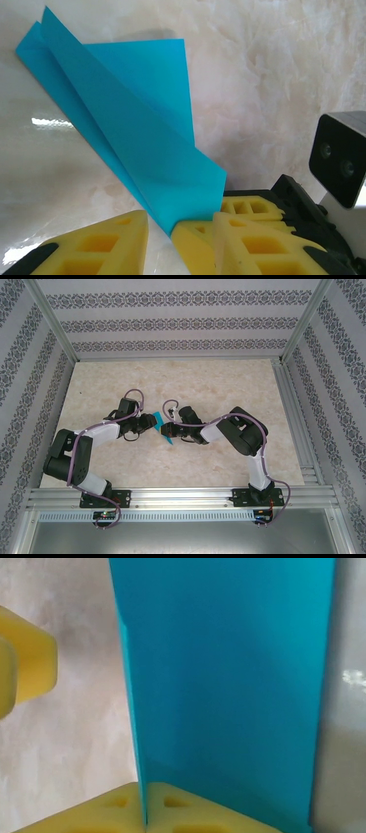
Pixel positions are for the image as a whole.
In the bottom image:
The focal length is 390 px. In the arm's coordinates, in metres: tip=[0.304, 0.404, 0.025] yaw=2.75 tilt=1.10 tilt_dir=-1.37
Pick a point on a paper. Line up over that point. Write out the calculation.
Paper: pixel (225, 633)
Spot straight below the gripper: (189, 802)
Offset right in the image: about 0.018 m
Offset up in the image: about 0.042 m
Image right, in the arm's axes = (cos(yaw), sin(yaw)) = (cos(2.75), sin(2.75)) = (-0.924, 0.382)
Image up, in the arm's axes = (-sin(yaw), cos(yaw)) = (-0.382, -0.924)
Move = offset right * image right + offset up * image up = 0.018 * (-0.924, 0.382) + 0.042 * (-0.382, -0.924) = (-0.033, -0.032) m
Target = tip + move = (0.304, 0.404) + (-0.033, -0.032) = (0.271, 0.372) m
Distance to move = sqrt((-0.033)^2 + (-0.032)^2) = 0.046 m
Lined up to begin with (within 0.02 m)? 0.046 >= 0.02, so no
